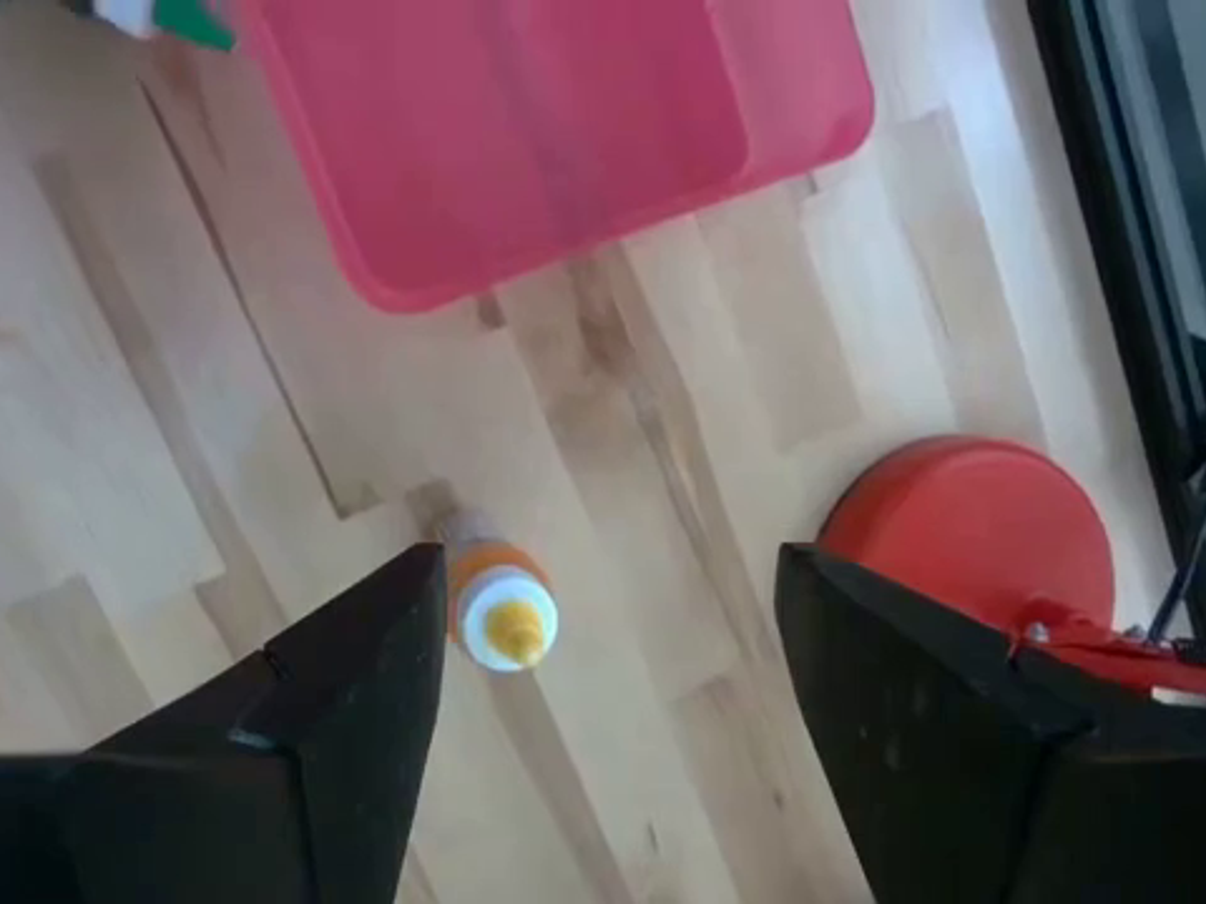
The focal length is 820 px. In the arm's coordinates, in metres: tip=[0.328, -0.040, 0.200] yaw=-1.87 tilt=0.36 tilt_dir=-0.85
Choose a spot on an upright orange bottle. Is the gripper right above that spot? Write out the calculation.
Upright orange bottle: at (503, 616)
Spot straight below the gripper: (474, 474)
Gap right in the picture ≈ -0.002 m
Gap up in the picture ≈ -0.031 m
Picture right, in the arm's axes = (cos(yaw), sin(yaw)) = (cos(-1.87), sin(-1.87)) = (-0.295, -0.956)
Picture up, in the arm's axes = (-sin(yaw), cos(yaw)) = (0.956, -0.295)
Move = gap right * picture right + gap up * picture up = -0.002 * (-0.295, -0.956) + (-0.031) * (0.956, -0.295) = (-0.029, 0.011) m
Target = tip + move = (0.328, -0.040) + (-0.029, 0.011) = (0.299, -0.029) m
Length of the move = sqrt((-0.029)^2 + 0.011^2) = 0.031 m
Lined up (within 0.02 m)? 0.031 >= 0.02, so no
